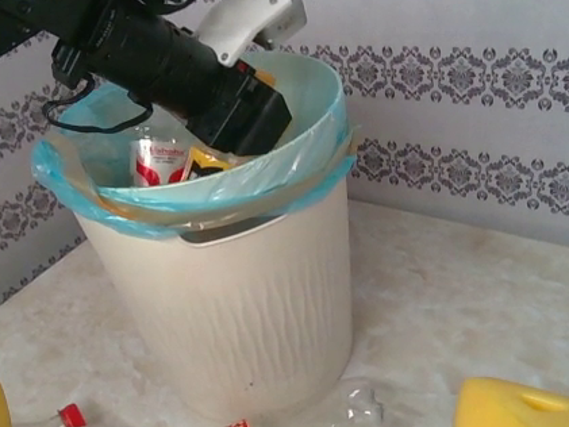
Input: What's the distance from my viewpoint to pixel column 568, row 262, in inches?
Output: Around 25.8 in
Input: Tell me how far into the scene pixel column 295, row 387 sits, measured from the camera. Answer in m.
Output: Around 0.510 m
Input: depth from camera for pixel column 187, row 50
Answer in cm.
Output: Around 35.7 cm
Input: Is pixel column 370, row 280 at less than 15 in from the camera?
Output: No
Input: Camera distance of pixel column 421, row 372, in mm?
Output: Around 559 mm
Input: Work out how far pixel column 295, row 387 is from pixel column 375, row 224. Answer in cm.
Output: Around 32.0 cm
